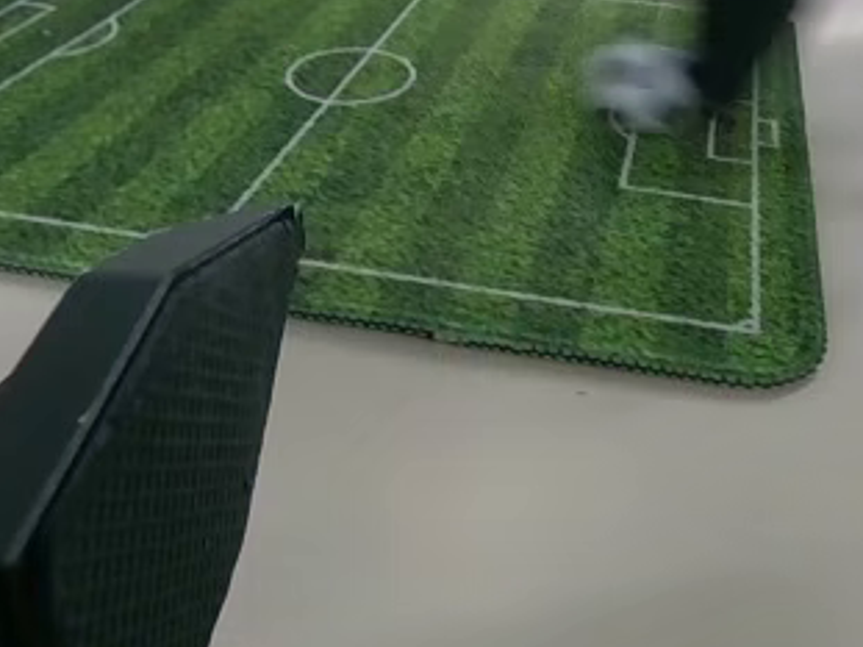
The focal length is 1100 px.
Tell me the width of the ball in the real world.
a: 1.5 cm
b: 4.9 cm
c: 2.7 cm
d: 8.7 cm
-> c: 2.7 cm
